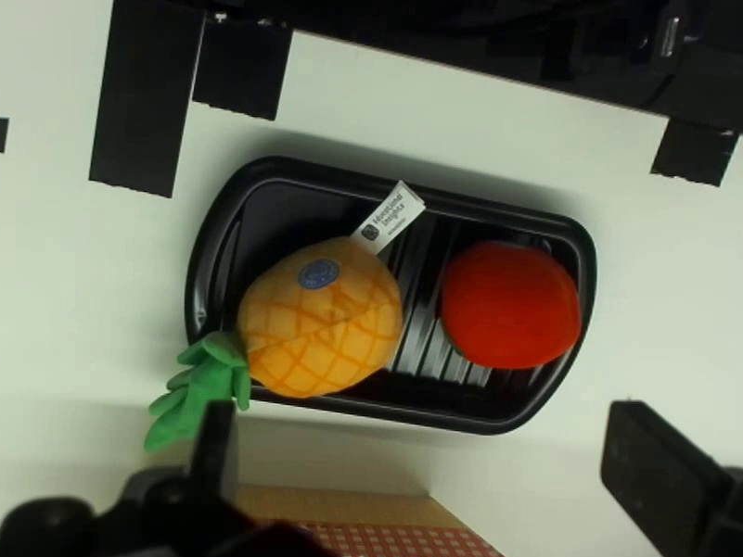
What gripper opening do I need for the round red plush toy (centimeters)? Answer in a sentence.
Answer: A gripper closing on the round red plush toy needs an opening of about 8 cm.
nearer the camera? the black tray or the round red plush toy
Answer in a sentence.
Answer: Between the black tray and the round red plush toy, the one more in the foreground is the round red plush toy.
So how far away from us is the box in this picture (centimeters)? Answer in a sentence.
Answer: Measured from the camera, the box is 43 cm away.
